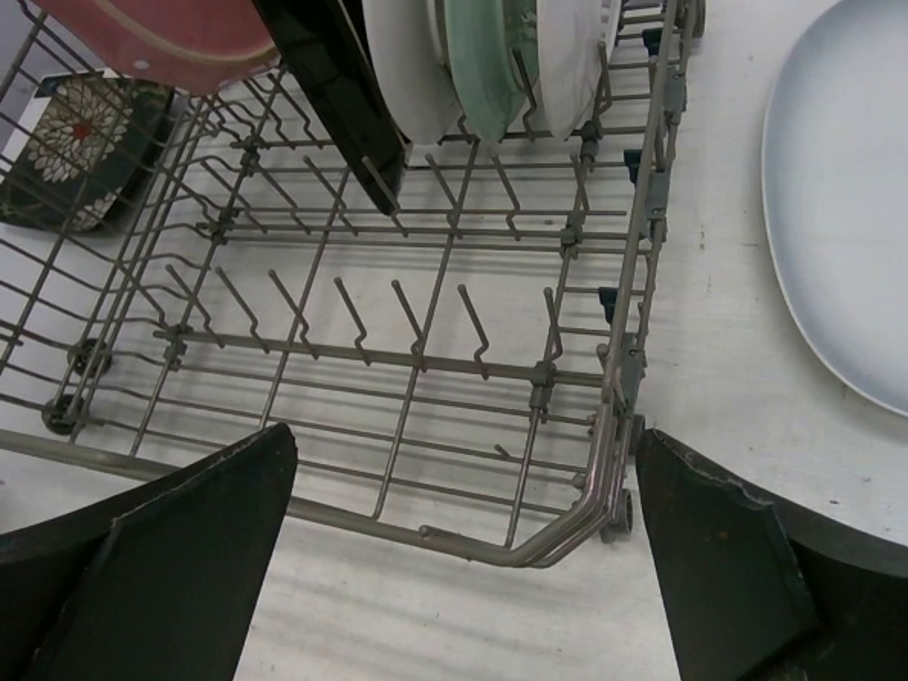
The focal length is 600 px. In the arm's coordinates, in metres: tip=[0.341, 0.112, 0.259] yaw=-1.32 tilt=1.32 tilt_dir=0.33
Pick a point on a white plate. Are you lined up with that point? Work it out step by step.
White plate: at (872, 145)
Spot straight below the gripper: (601, 560)
Offset right in the image ~ 0.202 m
Offset up in the image ~ 0.261 m
Image right, in the arm's axes = (cos(yaw), sin(yaw)) = (cos(-1.32), sin(-1.32)) = (0.248, -0.969)
Image up, in the arm's axes = (-sin(yaw), cos(yaw)) = (0.969, 0.248)
Move = offset right * image right + offset up * image up = 0.202 * (0.248, -0.969) + 0.261 * (0.969, 0.248) = (0.303, -0.131) m
Goal = tip + move = (0.341, 0.112) + (0.303, -0.131) = (0.644, -0.019) m
Length of the move = sqrt(0.303**2 + (-0.131)**2) = 0.330 m
Lined up (within 0.02 m)? 0.330 >= 0.02, so no
